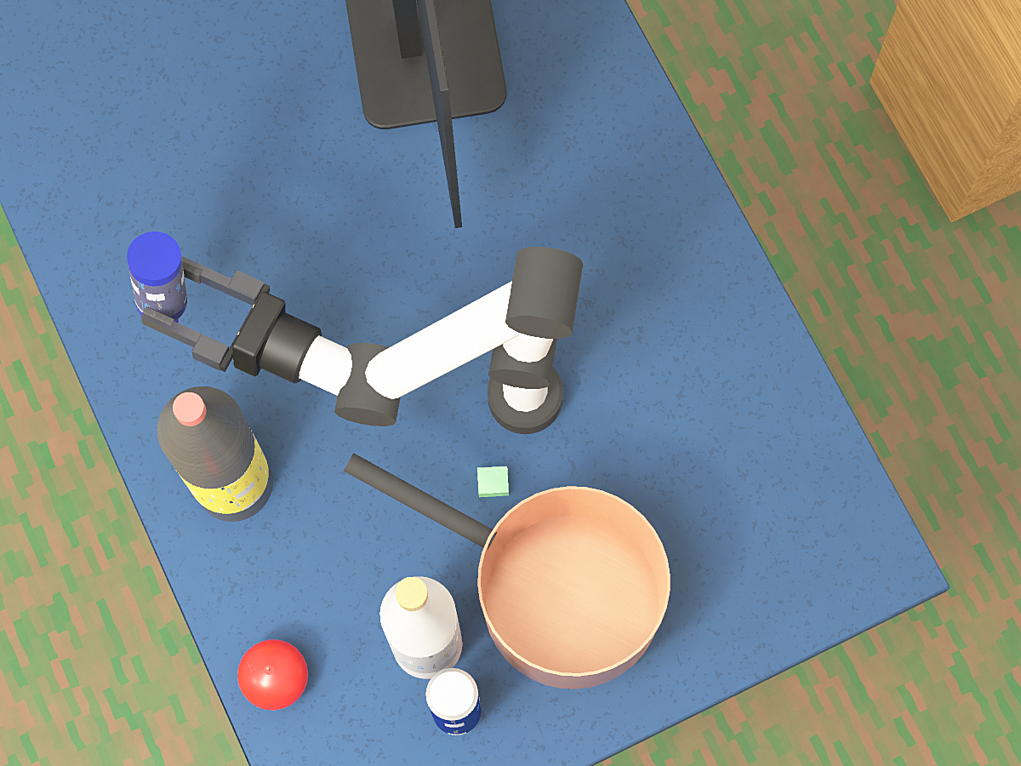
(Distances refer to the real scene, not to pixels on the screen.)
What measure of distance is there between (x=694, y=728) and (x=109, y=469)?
1.004m

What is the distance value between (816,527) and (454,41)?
70.9 centimetres

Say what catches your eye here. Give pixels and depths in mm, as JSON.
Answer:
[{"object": "bottle", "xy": [421, 626], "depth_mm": 2017}, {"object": "can", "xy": [453, 701], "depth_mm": 2088}]

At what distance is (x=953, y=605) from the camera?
3.191 metres

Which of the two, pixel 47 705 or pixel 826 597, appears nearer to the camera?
pixel 826 597

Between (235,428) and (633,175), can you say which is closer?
(235,428)

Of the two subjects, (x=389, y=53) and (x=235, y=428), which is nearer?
(x=235, y=428)

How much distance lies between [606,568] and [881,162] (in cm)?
137.3

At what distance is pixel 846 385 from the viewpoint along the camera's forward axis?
329.3 cm

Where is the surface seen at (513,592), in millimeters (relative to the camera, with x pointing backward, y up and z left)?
(-2250, -229, -3)

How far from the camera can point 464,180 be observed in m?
2.392

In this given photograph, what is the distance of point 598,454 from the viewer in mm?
2297

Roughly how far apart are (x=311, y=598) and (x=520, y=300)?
0.507 m

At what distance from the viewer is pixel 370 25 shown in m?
2.438

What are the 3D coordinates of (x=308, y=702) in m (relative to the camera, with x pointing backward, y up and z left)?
(-2.223, -0.344, 0.218)

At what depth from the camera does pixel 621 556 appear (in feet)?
7.415

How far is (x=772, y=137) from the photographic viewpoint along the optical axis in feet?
11.204

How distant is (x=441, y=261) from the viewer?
2364 millimetres
